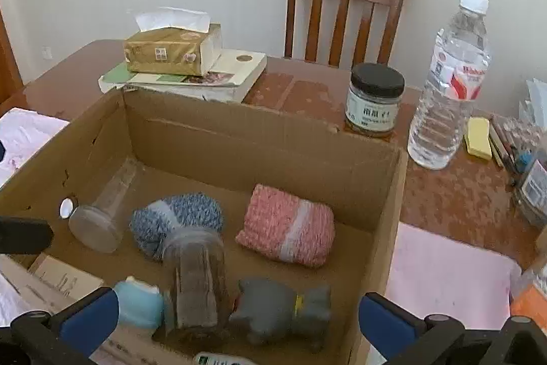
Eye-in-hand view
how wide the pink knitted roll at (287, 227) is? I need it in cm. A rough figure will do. 8 cm
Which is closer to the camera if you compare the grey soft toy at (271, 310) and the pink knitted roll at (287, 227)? The grey soft toy
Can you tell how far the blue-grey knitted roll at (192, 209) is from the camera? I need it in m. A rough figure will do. 0.34 m
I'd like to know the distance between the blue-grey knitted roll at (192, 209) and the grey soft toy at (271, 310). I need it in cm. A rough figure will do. 12 cm
